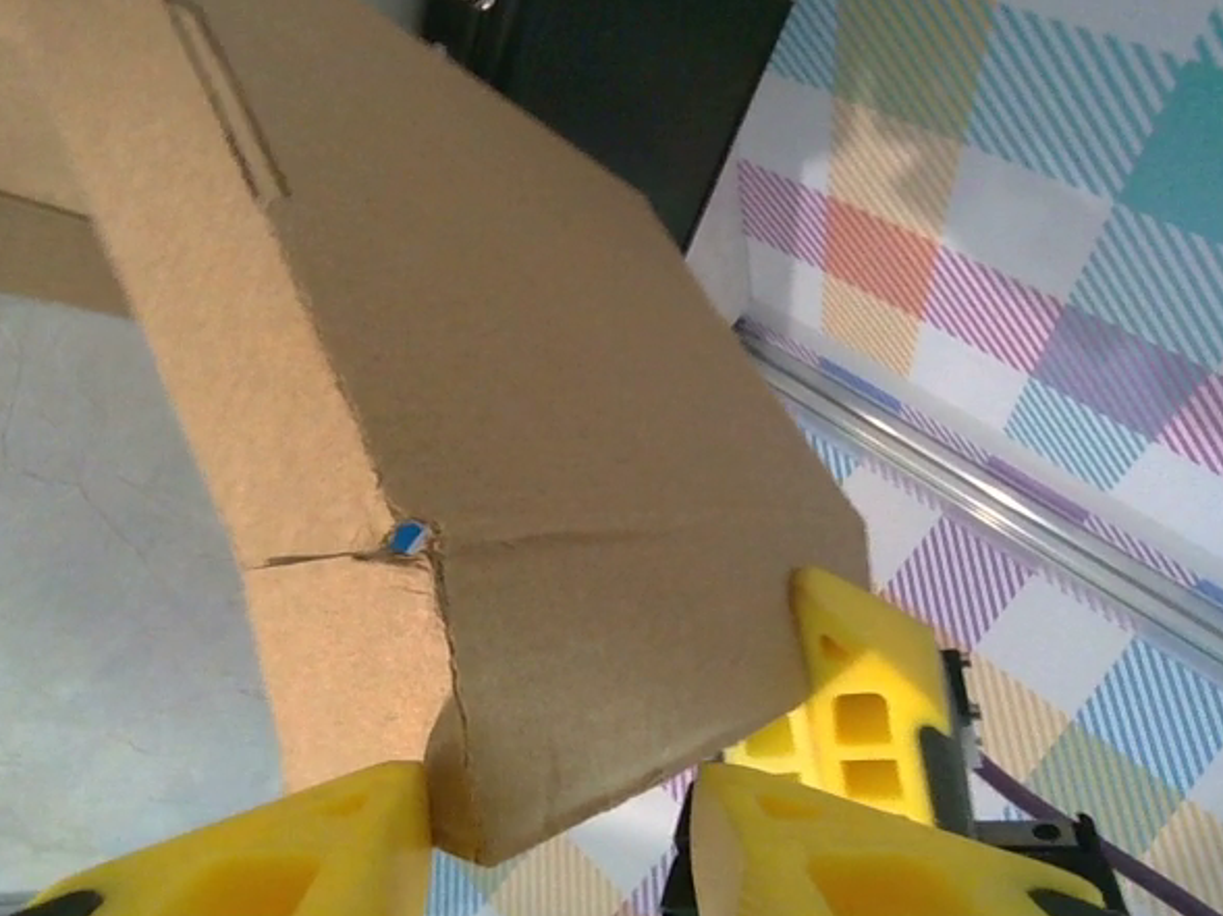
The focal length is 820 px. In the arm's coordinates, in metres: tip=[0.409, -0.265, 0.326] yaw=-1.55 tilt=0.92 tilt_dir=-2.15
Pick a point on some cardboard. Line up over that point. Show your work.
Cardboard: pixel (410, 312)
Where the gripper would land: (538, 781)
Offset right in the picture ~ 0.033 m, after correcting for the viewing angle (in raw pixels, the point is left of the landing spot)
Offset up in the picture ~ 0.018 m
Picture right, in the arm's axes = (cos(yaw), sin(yaw)) = (cos(-1.55), sin(-1.55)) = (0.021, -1.000)
Picture up, in the arm's axes = (-sin(yaw), cos(yaw)) = (1.000, 0.021)
Move = offset right * picture right + offset up * picture up = 0.033 * (0.021, -1.000) + 0.018 * (1.000, 0.021) = (0.019, -0.033) m
Goal = tip + move = (0.409, -0.265) + (0.019, -0.033) = (0.428, -0.298) m
Distance to move = sqrt(0.019**2 + (-0.033)**2) = 0.038 m
Lined up to begin with (within 0.02 m)? 0.038 >= 0.02, so no
